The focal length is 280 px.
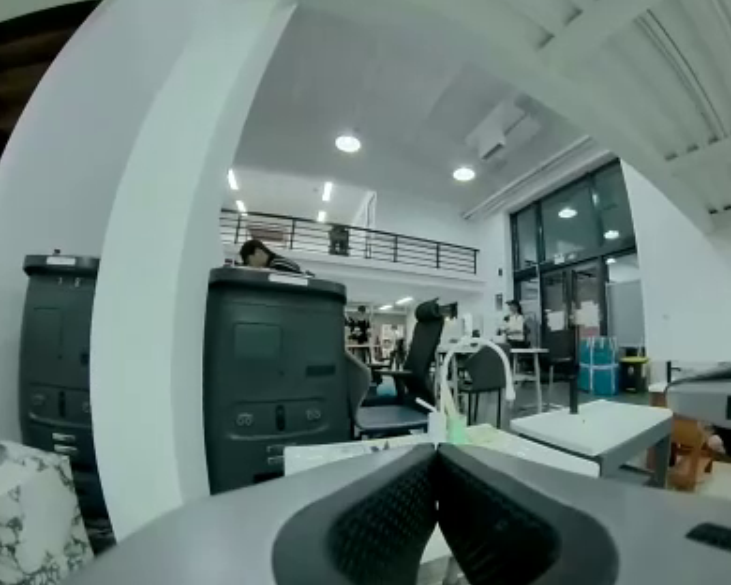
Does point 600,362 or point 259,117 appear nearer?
point 600,362

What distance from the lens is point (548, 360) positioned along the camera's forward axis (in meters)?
2.498

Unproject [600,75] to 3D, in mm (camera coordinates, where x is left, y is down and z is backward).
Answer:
(-1432, -1473, -1179)

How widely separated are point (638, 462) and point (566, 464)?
113.3 centimetres

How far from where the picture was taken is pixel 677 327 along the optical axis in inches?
96.81

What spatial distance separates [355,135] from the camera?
551.6cm

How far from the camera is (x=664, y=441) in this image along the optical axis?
733 mm

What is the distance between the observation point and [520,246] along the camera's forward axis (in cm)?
630.6

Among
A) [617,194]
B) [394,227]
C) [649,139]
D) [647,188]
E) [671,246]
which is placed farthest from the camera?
[394,227]

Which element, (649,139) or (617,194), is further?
(617,194)

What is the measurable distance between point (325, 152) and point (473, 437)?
6.369 metres

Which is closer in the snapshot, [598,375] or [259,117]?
[598,375]

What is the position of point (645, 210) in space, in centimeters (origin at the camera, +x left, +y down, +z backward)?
(-430.3, -138.8, -301.3)

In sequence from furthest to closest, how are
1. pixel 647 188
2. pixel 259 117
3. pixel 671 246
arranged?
1. pixel 259 117
2. pixel 647 188
3. pixel 671 246

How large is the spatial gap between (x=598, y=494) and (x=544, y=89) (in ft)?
7.053

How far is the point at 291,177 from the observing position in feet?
20.395

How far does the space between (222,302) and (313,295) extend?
0.316 metres

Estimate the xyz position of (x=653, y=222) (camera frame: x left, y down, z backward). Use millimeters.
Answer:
(-4325, -1180, -2898)

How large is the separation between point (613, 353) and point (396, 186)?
589.5cm

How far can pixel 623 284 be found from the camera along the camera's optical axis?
3.744 metres

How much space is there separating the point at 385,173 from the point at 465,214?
2.462 m

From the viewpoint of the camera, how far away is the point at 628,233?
3.618m

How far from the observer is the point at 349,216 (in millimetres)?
7032
